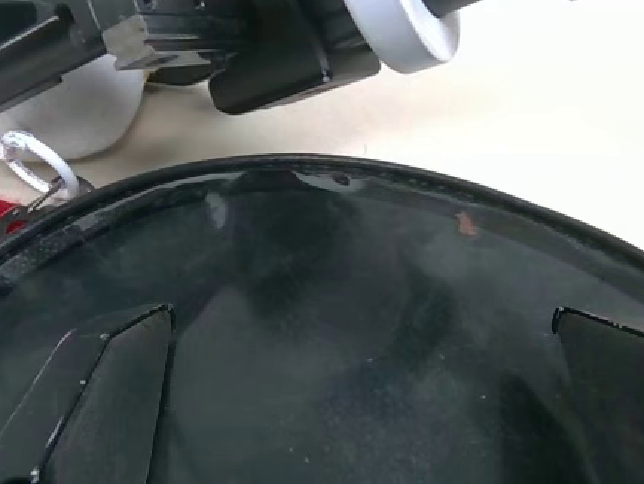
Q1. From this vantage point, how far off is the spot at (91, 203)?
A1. 12.6 centimeters

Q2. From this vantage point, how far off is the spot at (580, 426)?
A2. 9.9 centimeters

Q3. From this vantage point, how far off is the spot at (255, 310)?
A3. 11.9 centimeters

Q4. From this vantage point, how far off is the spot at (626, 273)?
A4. 12.3 centimeters

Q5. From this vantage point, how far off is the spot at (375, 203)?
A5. 13.6 centimeters

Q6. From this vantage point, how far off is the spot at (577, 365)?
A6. 9.9 centimeters

